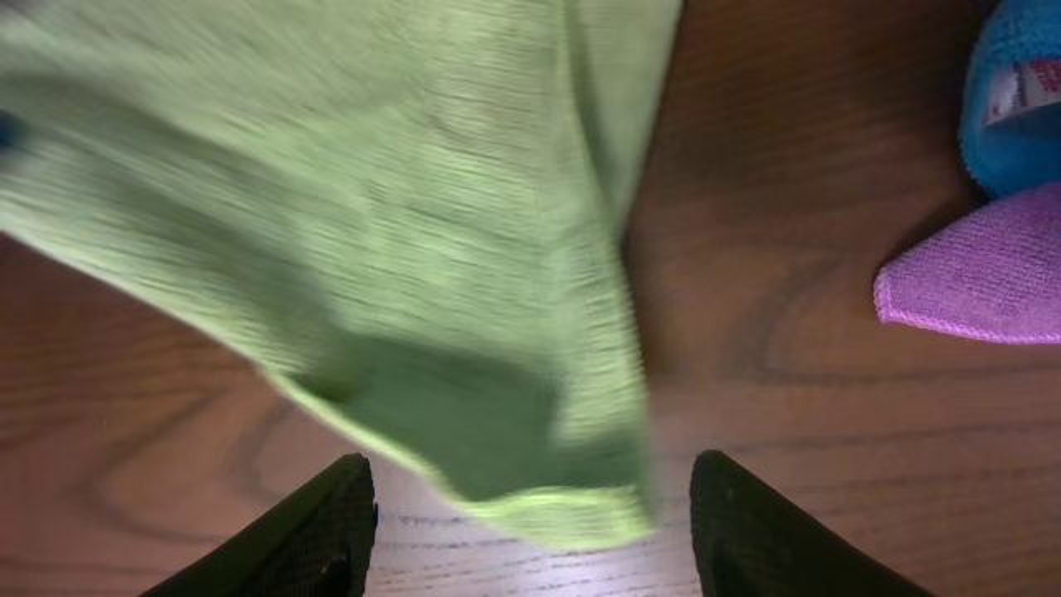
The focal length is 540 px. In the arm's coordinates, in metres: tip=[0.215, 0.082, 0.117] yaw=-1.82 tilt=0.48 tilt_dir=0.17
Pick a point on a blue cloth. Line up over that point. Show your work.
Blue cloth: pixel (1012, 160)
Where the gripper would land: (587, 390)
Error right in the image: about 0.145 m
Error up in the image: about 0.084 m
Image right, in the arm's axes = (cos(yaw), sin(yaw)) = (cos(-1.82), sin(-1.82)) = (-0.247, -0.969)
Image up, in the arm's axes = (-sin(yaw), cos(yaw)) = (0.969, -0.247)
Move = error right * image right + error up * image up = 0.145 * (-0.247, -0.969) + 0.084 * (0.969, -0.247) = (0.046, -0.161) m
Goal = tip + move = (0.215, 0.082) + (0.046, -0.161) = (0.261, -0.079) m
Distance to move = sqrt(0.046^2 + (-0.161)^2) = 0.167 m
Lined up before moving (within 0.02 m)? 0.167 >= 0.02, so no
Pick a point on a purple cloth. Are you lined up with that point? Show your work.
Purple cloth: pixel (970, 287)
Where the gripper would land: (587, 390)
Error right in the image: about 0.129 m
Error up in the image: about 0.040 m
Image right, in the arm's axes = (cos(yaw), sin(yaw)) = (cos(-1.82), sin(-1.82)) = (-0.247, -0.969)
Image up, in the arm's axes = (-sin(yaw), cos(yaw)) = (0.969, -0.247)
Move = error right * image right + error up * image up = 0.129 * (-0.247, -0.969) + 0.040 * (0.969, -0.247) = (0.007, -0.135) m
Goal = tip + move = (0.215, 0.082) + (0.007, -0.135) = (0.222, -0.053) m
Distance to move = sqrt(0.007^2 + (-0.135)^2) = 0.135 m
Lined up (within 0.02 m)? 0.135 >= 0.02, so no
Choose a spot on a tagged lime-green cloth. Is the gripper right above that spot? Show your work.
Tagged lime-green cloth: pixel (334, 171)
Where the gripper would land: (587, 390)
Error right in the image: about -0.109 m
Error up in the image: about 0.089 m
Image right, in the arm's axes = (cos(yaw), sin(yaw)) = (cos(-1.82), sin(-1.82)) = (-0.247, -0.969)
Image up, in the arm's axes = (-sin(yaw), cos(yaw)) = (0.969, -0.247)
Move = error right * image right + error up * image up = -0.109 * (-0.247, -0.969) + 0.089 * (0.969, -0.247) = (0.113, 0.084) m
Goal = tip + move = (0.215, 0.082) + (0.113, 0.084) = (0.328, 0.166) m
Distance to move = sqrt(0.113^2 + 0.084^2) = 0.141 m
Lined up (within 0.02 m)? 0.141 >= 0.02, so no
